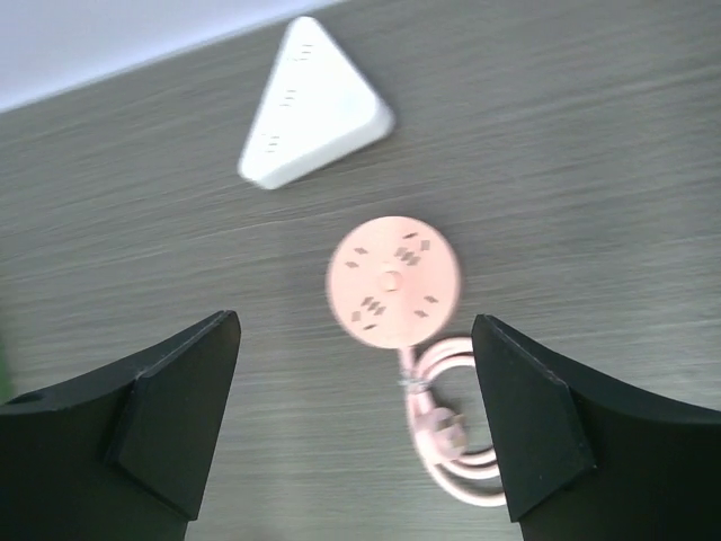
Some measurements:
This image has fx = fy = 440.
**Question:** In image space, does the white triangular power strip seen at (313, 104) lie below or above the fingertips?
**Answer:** Above.

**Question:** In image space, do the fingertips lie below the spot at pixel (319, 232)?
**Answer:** Yes.

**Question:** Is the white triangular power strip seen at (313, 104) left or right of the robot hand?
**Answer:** Left.

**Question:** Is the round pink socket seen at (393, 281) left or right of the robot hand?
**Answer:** Right.

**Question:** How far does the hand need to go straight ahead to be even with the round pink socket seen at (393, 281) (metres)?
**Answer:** About 0.122m.

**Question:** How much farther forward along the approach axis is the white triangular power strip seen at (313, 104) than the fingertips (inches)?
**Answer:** About 9.8in.

